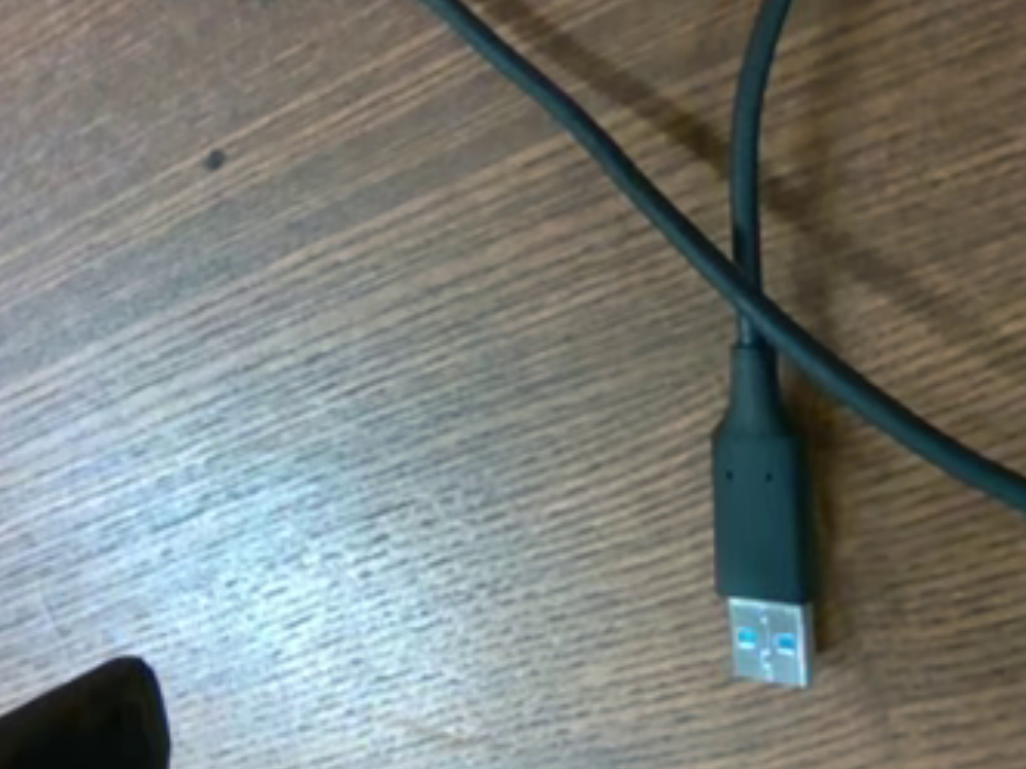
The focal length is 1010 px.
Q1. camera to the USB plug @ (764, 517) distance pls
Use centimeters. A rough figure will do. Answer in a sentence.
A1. The z-distance from the camera to the USB plug @ (764, 517) is 14 centimeters.

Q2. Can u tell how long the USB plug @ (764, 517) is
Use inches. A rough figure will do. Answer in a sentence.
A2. The longest visible dimension of the USB plug @ (764, 517) is 2 inches.

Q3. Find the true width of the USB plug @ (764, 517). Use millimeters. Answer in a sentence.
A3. Width-wise, the USB plug @ (764, 517) comes in at 14 millimeters.

